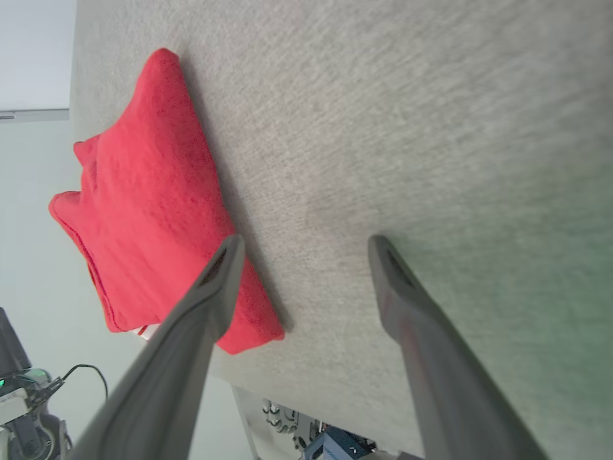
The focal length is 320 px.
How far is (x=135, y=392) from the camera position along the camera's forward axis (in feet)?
0.19

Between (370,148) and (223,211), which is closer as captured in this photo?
(370,148)

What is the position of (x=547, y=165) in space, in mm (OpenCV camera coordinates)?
(53, -14, 69)

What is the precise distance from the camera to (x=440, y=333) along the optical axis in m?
0.07

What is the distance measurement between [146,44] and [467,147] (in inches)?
7.78

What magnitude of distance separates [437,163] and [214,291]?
6.9cm

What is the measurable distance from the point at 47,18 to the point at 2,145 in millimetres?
356

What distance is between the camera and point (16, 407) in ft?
0.97

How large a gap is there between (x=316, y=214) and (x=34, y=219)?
92.7 centimetres

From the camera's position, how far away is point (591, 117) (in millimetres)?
61

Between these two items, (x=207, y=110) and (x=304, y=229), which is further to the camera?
(x=207, y=110)

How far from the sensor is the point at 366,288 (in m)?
0.12

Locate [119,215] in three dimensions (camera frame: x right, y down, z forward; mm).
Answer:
(-115, -9, 189)

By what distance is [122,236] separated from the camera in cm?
20.2

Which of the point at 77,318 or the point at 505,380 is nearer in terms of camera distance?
the point at 505,380

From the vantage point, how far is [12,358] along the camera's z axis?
0.32 meters

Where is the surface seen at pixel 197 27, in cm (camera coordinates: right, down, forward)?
(-5.0, -9.4, 14.1)

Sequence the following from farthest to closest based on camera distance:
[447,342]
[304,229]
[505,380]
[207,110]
[207,110], [304,229], [505,380], [447,342]

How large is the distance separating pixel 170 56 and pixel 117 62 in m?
0.13

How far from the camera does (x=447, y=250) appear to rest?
0.299 ft

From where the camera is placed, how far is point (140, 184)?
0.16m

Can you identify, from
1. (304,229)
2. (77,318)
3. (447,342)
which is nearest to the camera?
(447,342)

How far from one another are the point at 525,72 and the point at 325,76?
0.06 meters
